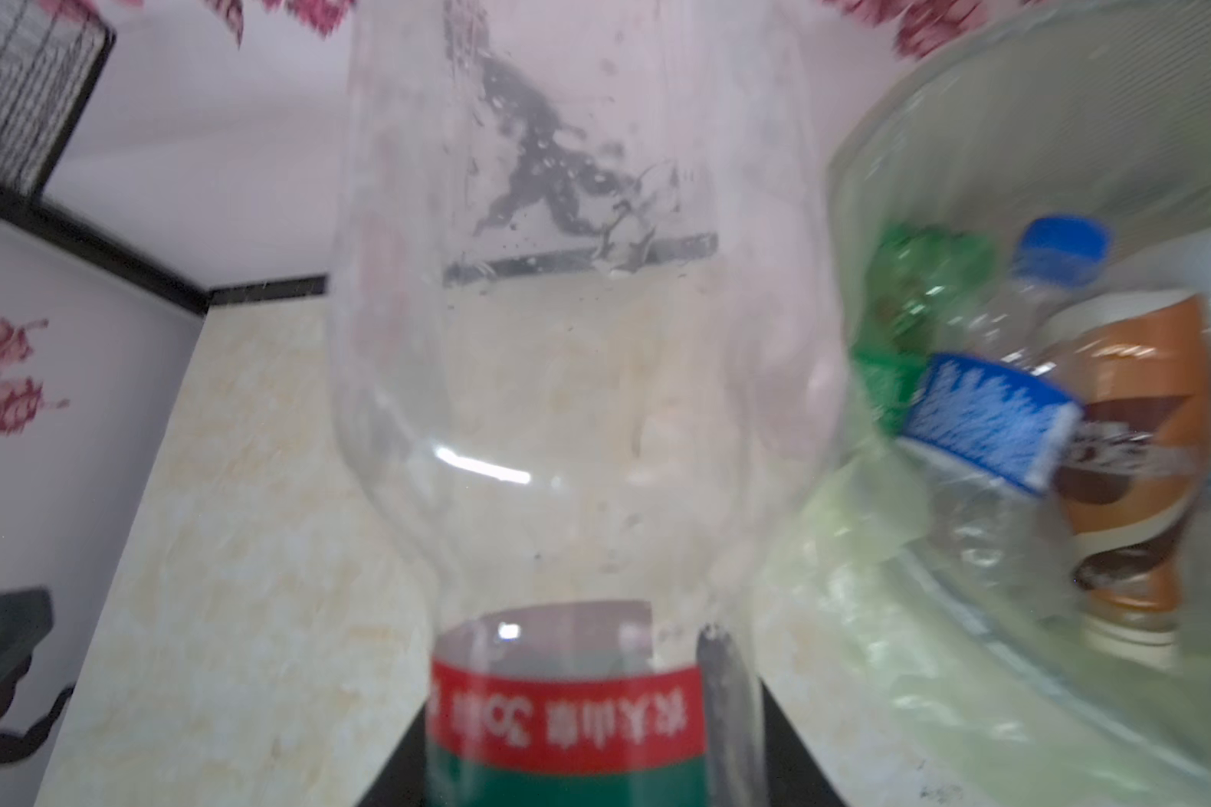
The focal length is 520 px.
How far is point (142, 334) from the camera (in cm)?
70.1
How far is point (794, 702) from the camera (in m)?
0.386
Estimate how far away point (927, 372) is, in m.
0.239
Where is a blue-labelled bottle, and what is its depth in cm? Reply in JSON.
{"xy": [989, 416], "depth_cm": 21.0}
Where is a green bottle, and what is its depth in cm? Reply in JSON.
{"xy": [911, 297], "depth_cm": 26.3}
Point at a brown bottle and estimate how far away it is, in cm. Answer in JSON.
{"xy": [1133, 441], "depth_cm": 22.5}
